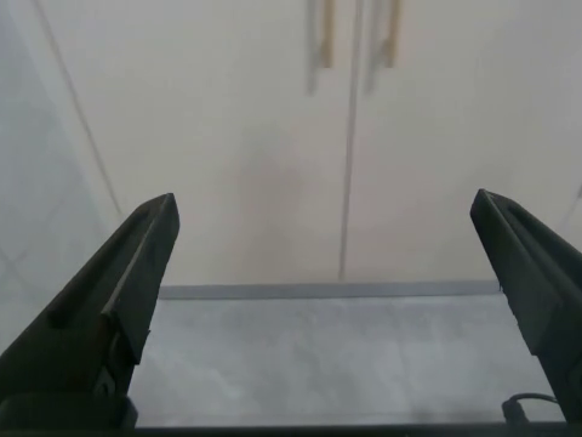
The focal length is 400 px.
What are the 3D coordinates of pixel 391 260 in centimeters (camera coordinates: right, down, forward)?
(20.5, 8.5, 79.5)

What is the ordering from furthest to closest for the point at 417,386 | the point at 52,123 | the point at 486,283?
the point at 486,283
the point at 417,386
the point at 52,123

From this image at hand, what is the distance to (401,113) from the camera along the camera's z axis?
597mm

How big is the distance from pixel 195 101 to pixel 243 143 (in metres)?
0.095

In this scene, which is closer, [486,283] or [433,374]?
[433,374]

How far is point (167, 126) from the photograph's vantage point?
0.611 meters

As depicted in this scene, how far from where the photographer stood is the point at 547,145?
24.79 inches

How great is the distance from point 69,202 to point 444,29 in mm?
611

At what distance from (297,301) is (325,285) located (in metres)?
0.122

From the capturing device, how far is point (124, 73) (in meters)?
0.561

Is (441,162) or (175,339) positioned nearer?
(441,162)

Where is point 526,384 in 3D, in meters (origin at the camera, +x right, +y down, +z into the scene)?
(0.474, 0.333, 0.768)

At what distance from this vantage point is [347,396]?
773mm

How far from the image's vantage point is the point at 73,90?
57.8cm

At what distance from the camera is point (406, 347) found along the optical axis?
0.840 m

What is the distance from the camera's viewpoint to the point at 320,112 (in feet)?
1.955

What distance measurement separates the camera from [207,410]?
0.767m

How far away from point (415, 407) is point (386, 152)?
19.38 inches

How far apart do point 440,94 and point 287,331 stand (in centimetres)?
57.8

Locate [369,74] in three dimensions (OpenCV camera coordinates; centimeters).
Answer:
(11.2, -20.5, 56.0)

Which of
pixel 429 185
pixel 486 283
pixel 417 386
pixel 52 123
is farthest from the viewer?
pixel 486 283

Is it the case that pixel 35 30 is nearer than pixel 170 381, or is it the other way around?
pixel 35 30

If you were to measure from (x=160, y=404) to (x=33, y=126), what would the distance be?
55.6 centimetres
